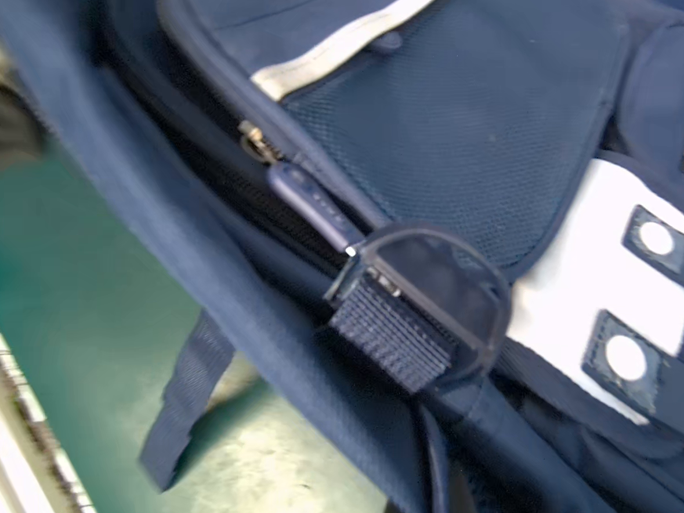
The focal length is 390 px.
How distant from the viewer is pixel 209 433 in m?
0.248

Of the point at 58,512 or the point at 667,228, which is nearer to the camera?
the point at 667,228

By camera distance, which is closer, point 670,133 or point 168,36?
point 168,36

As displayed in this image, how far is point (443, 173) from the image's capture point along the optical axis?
12.0 centimetres

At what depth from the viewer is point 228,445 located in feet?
0.795

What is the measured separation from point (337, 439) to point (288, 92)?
8.3cm

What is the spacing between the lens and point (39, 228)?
0.328 meters

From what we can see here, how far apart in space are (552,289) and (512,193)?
1.33 inches

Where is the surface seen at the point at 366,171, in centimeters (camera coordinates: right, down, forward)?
(0.8, -2.2, 10.9)

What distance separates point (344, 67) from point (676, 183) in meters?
0.155

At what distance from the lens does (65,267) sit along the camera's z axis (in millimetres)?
311

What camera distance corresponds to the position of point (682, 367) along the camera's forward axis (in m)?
0.112

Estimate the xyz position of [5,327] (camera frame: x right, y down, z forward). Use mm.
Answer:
(-222, 46, 304)

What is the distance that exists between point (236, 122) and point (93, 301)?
9.47 inches

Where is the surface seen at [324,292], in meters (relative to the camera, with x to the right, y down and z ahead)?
(-0.003, 0.008, 0.095)

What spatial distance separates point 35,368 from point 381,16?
0.297 metres

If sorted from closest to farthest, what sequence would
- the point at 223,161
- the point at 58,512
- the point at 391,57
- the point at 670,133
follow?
the point at 223,161, the point at 391,57, the point at 670,133, the point at 58,512

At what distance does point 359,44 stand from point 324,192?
5.1cm

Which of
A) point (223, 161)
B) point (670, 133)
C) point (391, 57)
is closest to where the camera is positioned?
point (223, 161)

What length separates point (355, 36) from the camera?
0.417 feet

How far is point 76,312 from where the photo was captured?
29.7cm

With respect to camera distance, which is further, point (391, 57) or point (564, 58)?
point (564, 58)

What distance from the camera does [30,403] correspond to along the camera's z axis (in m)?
0.281
